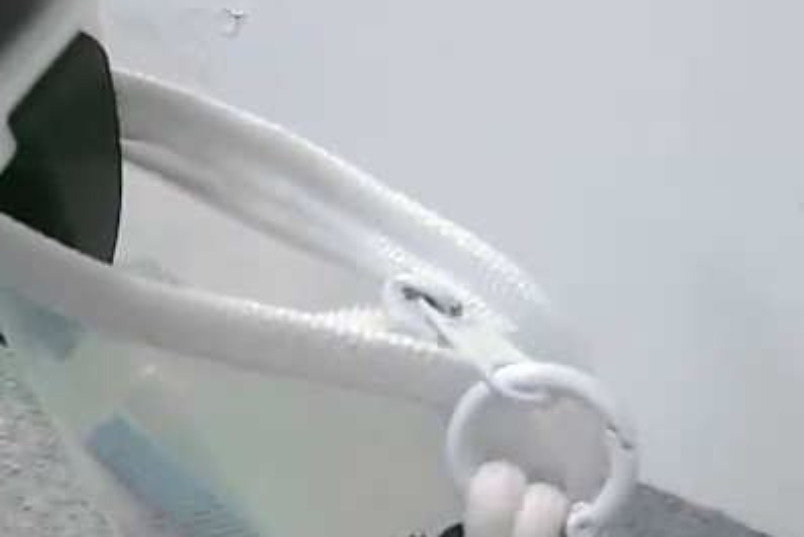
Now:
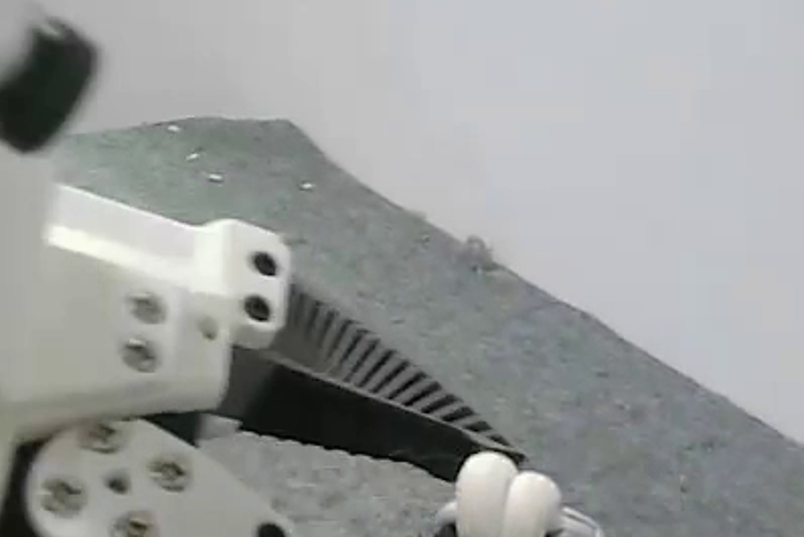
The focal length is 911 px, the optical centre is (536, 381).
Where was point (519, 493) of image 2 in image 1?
moved
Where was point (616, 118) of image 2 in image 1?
[540, 178]
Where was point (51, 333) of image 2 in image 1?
out of view
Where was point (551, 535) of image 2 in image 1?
on the gripper
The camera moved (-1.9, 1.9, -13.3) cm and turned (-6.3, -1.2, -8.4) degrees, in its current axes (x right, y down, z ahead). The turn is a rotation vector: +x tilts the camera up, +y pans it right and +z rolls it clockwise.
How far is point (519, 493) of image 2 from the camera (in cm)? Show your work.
In image 1: it moved, so can't triangulate
Depth by eye: about 11.6 cm
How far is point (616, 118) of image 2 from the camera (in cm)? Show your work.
In image 1: (540, 178)
Lens distortion: small
With the camera's turn undone = (540, 178) rotated by (6.3, 1.2, 8.4) degrees = (598, 74)
Shift in y = 74 - 118 = -44 px
Pixels from centre = 74 - 381 = -307 px
Depth = (focal length * move down - pixels from centre * move ahead) / shift = (911 * 1.9 - (-307) * (-13.3)) / (-44) = (1730.9 - 4083.1) / (-44) = -2352.2 / (-44) = 53.5 cm
